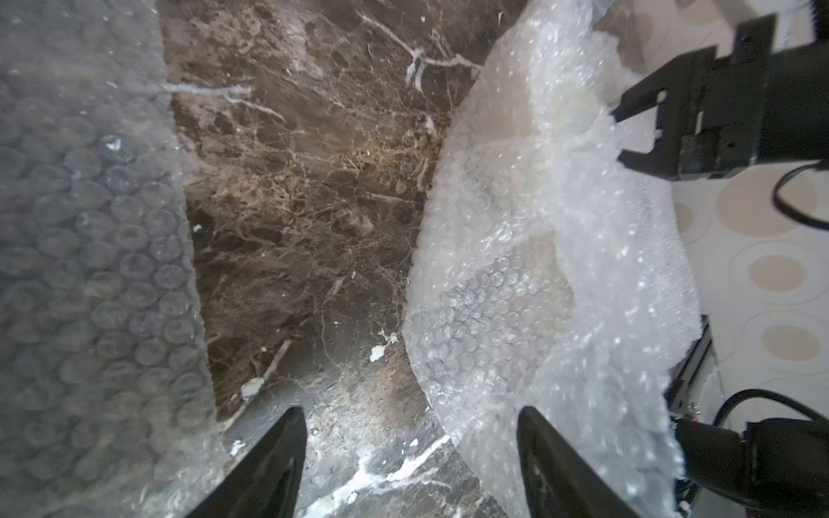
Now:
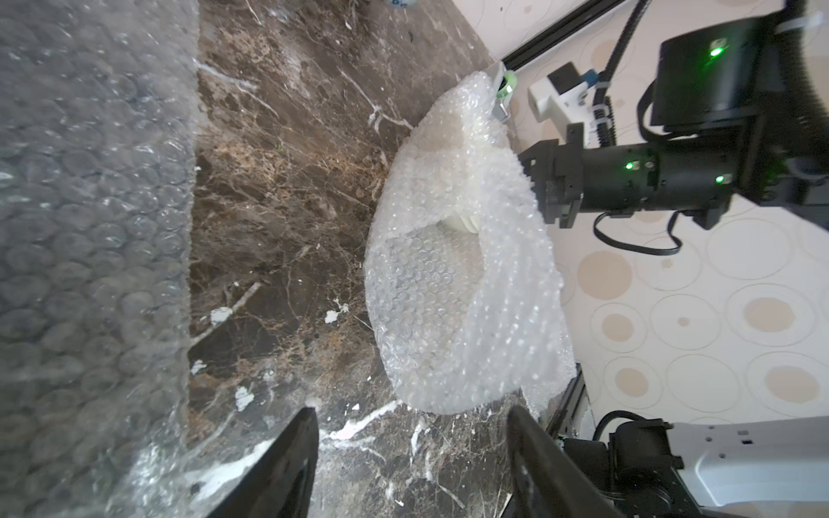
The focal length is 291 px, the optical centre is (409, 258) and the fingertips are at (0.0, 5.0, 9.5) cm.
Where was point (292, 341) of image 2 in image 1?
[334, 393]
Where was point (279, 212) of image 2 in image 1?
[301, 248]
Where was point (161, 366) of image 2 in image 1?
[197, 462]
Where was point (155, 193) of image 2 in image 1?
[151, 280]
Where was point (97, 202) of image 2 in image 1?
[93, 313]
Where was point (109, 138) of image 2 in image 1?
[86, 234]
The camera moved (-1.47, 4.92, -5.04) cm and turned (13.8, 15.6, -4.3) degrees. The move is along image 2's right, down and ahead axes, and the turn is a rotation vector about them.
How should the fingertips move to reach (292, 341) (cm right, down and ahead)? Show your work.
In image 1: (334, 393)
Lens distortion: small
Without the rotation = (334, 393) rotated by (-13.8, -15.6, 4.3) degrees = (200, 508)
Parallax in y = 508 - 341 = 167 px
Pixels from centre = 508 - 258 = 250 px
Depth = (focal length * move down - pixels from centre * move ahead) / parallax = (291 * 4.92 - 250 * (-5.04)) / 167 = (1431.72 - (-1260)) / 167 = 2691.72 / 167 = 16.1 cm
Right of the camera: about -6.5 cm
Down from the camera: about 4.3 cm
From the fingertips = (right, down, depth) - fingertips = (-6.5, 4.3, 16.1) - (0.0, 5.0, 9.5) = (-6.5, -0.7, 6.6) cm
Is that point where the fingertips would close? no
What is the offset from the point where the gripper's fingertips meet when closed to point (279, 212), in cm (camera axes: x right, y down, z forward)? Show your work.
In image 1: (301, 248)
Lens distortion: small
Without the rotation = (301, 248) rotated by (-13.8, -15.6, 4.3) degrees = (193, 310)
Parallax in y = 310 - 212 = 98 px
Pixels from centre = 310 - 258 = 52 px
Depth = (focal length * move down - pixels from centre * move ahead) / parallax = (291 * 4.92 - 52 * (-5.04)) / 98 = (1431.72 - (-262.08)) / 98 = 1693.8 / 98 = 17.3 cm
Right of the camera = (x - centre x) * depth / focal length = (279 - 409) * 17.3 / 291 = -7.7 cm
Down from the camera = (y - centre y) * depth / focal length = (212 - 258) * 17.3 / 291 = -2.7 cm
From the fingertips = (right, down, depth) - fingertips = (-7.7, -2.7, 17.3) - (0.0, 5.0, 9.5) = (-7.7, -7.7, 7.8) cm
Is that point where the fingertips would close? no
